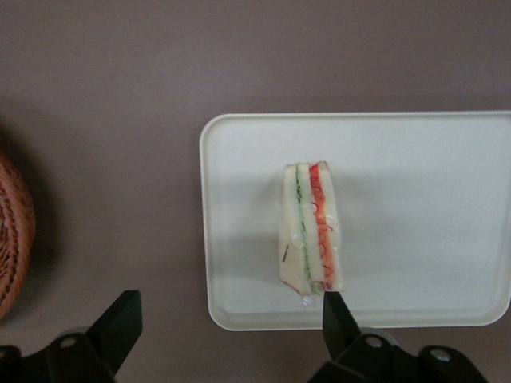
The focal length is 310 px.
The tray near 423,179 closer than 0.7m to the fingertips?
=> yes
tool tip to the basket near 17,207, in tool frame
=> left by 0.228m, up by 0.016m, forward by 0.151m
